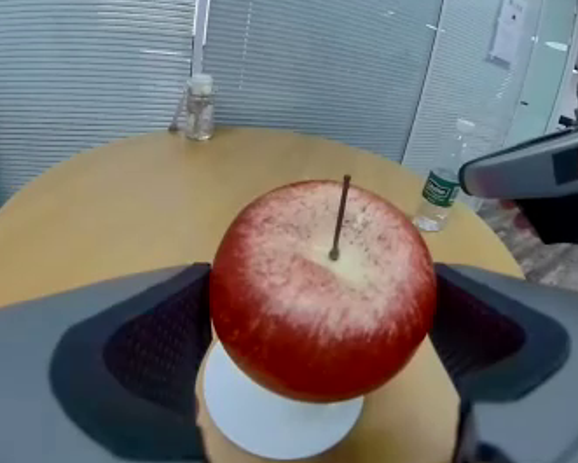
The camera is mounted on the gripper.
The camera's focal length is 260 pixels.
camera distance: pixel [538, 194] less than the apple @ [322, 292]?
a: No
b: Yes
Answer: a: No
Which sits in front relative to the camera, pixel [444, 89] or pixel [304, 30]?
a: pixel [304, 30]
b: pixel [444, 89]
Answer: a: pixel [304, 30]
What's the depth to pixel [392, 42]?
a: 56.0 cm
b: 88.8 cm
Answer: b: 88.8 cm
